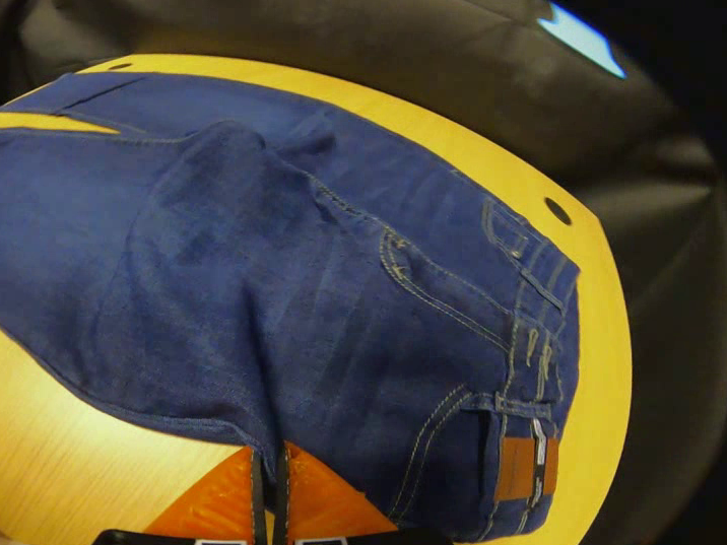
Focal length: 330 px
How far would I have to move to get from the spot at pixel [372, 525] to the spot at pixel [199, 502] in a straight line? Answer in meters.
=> ~0.052 meters
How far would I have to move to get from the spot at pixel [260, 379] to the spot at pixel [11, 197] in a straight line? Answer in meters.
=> ~0.267 meters
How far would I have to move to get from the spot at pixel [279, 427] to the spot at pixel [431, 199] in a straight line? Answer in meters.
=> ~0.221 meters
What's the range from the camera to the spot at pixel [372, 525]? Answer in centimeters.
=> ~6.5 centimeters
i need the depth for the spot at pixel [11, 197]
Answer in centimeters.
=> ~13.9 centimeters
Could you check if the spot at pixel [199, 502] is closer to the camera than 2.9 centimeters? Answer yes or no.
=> No
